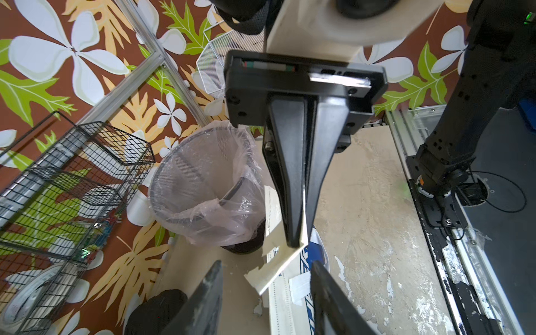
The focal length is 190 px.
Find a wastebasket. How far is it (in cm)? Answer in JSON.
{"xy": [207, 186], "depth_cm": 54.5}
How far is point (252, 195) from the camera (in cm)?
35.1
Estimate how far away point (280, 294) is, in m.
0.225
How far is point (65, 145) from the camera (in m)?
0.389
